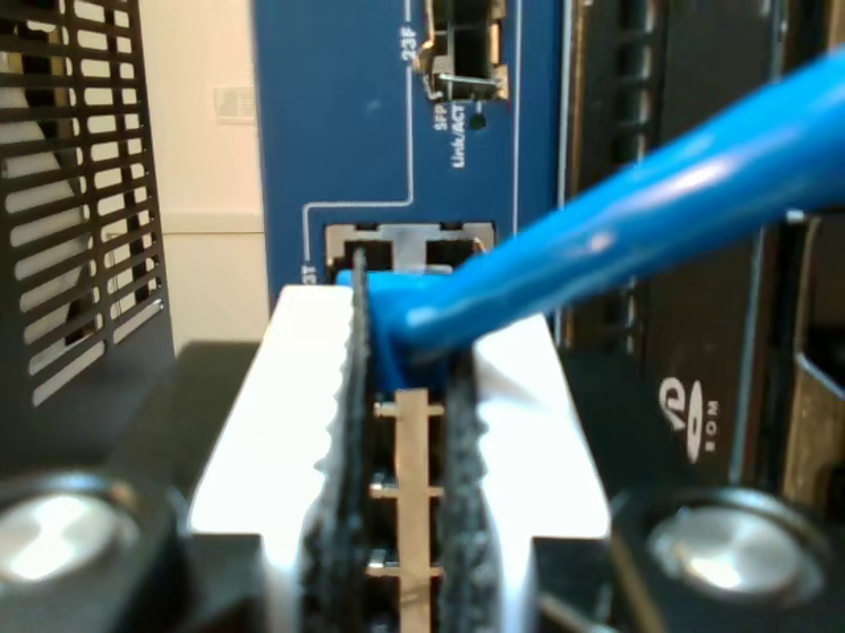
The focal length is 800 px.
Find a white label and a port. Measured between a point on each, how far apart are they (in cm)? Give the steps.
White label: pixel (688, 414), depth: about 11.9 cm
Port: pixel (458, 58), depth: about 11.5 cm
Offset in the image plane: about 6.2 cm
Depth offset = 11.9 - 11.5 = 0.4 cm
Distance = sqrt(offset in the image plane^2 + depth offset^2) = sqrt(6.2^2 + 0.4^2) = 6.2 cm
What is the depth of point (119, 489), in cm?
6.1
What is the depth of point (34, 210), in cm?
35.7
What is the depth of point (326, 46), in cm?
11.5
